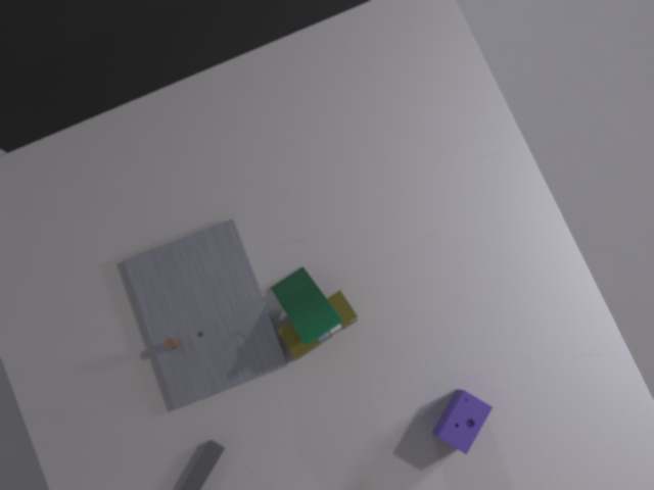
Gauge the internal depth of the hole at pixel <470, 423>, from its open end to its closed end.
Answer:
about 0.6cm
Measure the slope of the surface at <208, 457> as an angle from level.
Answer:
about 1°
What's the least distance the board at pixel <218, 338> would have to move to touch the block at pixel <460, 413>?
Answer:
about 21.2cm
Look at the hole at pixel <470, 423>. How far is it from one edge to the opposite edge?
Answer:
about 1.1cm
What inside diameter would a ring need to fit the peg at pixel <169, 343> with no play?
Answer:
about 1.3cm
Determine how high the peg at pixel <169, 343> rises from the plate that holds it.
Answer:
about 3.5cm
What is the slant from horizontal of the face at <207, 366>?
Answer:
about 0°
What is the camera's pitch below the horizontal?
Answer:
about 81°
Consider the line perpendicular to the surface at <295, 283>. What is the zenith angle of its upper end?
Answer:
about 55°
